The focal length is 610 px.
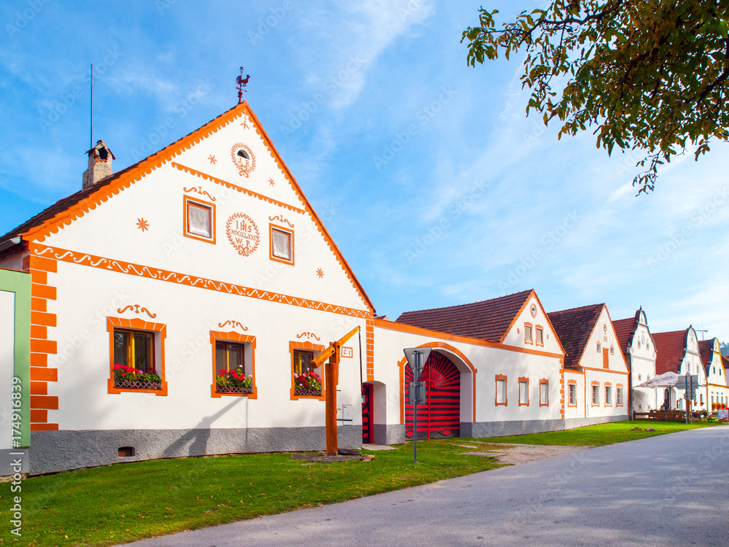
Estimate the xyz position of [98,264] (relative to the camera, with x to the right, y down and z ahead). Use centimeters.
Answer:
(-574, -20, 1309)

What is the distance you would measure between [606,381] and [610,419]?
2672 mm

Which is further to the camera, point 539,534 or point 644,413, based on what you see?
point 644,413

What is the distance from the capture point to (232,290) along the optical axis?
52.5ft

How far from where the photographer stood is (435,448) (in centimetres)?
1900

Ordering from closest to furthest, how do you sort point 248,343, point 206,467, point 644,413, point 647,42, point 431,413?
point 647,42 → point 206,467 → point 248,343 → point 431,413 → point 644,413

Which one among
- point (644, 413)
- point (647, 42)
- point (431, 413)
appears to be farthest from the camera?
point (644, 413)

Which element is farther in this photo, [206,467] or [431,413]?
[431,413]

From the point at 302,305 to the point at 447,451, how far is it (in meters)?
6.07

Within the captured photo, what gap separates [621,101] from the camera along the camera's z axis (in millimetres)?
7016

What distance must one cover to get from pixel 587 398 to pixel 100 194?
103 feet

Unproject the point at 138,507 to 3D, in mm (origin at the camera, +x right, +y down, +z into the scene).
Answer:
(-3188, 3311, 8562)

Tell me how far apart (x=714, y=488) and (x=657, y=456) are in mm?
6007

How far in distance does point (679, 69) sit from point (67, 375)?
38.6 feet

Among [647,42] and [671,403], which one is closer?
[647,42]

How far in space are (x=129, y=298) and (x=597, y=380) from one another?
3207 cm

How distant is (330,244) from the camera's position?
64.3 ft

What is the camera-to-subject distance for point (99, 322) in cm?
1296

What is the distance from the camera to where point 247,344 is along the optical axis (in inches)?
647

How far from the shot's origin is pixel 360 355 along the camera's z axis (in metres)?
16.9

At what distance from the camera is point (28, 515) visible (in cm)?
818

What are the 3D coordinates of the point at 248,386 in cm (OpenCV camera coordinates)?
(-307, 299, 1611)

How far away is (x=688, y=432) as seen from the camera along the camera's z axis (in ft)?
89.5
